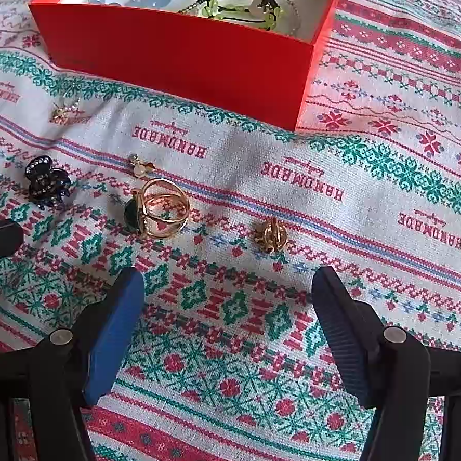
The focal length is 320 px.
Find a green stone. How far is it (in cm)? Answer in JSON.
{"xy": [156, 209], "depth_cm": 15.0}
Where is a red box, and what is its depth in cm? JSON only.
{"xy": [187, 58], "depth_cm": 14.9}
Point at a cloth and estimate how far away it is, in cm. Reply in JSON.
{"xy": [447, 203], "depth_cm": 14.0}
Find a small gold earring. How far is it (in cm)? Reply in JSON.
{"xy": [141, 167], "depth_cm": 15.6}
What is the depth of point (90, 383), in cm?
6.1
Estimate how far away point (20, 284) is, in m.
0.119
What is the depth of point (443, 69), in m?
0.190
